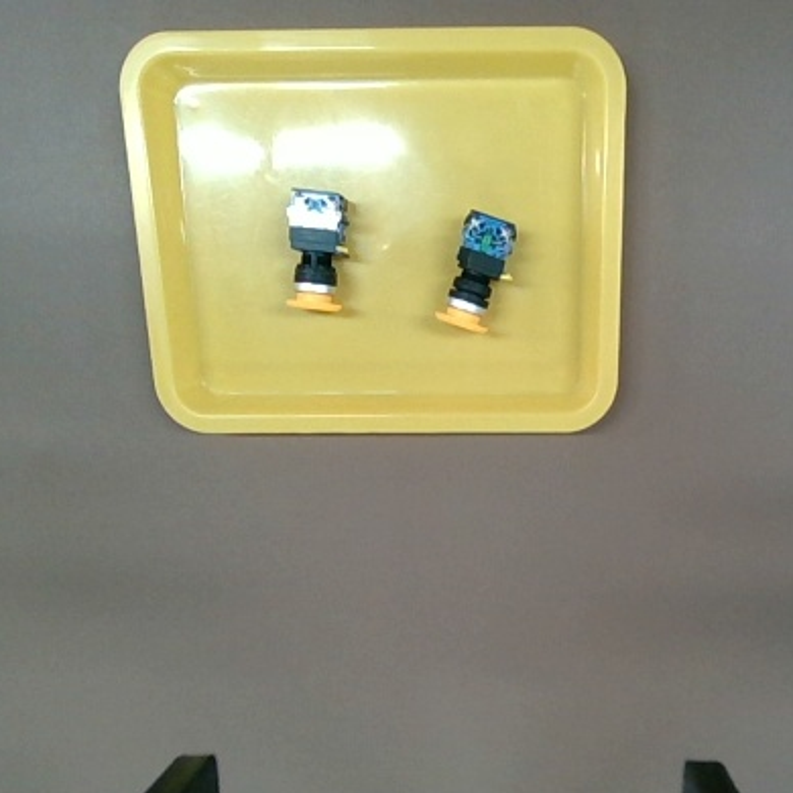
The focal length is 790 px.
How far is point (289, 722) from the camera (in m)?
0.66
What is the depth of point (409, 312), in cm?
57.8
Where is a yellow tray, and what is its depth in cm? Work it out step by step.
Pixel: (432, 127)
Edges: (138, 233), (620, 228)
Apparent size = sqrt((620 - 138)**2 + (233 - 228)**2) = 482 px
Physical size ~ 33.4 cm
Distance from the camera = focal length * physical size / apparent size = 790 * 33.4 / 482 = 54.7 cm
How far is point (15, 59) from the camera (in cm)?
54.0
